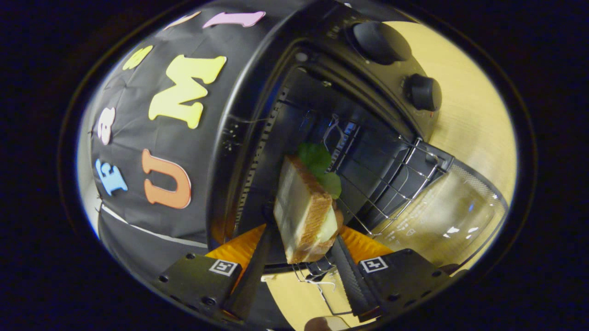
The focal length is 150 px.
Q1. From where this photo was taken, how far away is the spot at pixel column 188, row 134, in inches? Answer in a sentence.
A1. In camera coordinates, the spot at pixel column 188, row 134 has a depth of 18.2 inches.

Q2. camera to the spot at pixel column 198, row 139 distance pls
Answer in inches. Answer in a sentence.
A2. The estimated depth of the spot at pixel column 198, row 139 from the camera is 18.8 inches.

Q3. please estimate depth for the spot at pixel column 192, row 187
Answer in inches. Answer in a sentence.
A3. The spot at pixel column 192, row 187 has a depth from the camera of 21.2 inches.

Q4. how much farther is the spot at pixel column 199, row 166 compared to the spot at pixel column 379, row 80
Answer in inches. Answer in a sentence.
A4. Behind the spot at pixel column 379, row 80, at a greater camera distance, sits the spot at pixel column 199, row 166, by 18.0 inches.

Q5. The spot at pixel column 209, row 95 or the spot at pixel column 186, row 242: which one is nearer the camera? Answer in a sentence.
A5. Between the spot at pixel column 186, row 242 and the spot at pixel column 209, row 95, the nearer to the camera turns out to be the spot at pixel column 209, row 95.

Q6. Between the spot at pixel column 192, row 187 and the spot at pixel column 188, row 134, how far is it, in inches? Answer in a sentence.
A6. A string stretched from the spot at pixel column 188, row 134 to the spot at pixel column 192, row 187 would measure 10.4 inches.

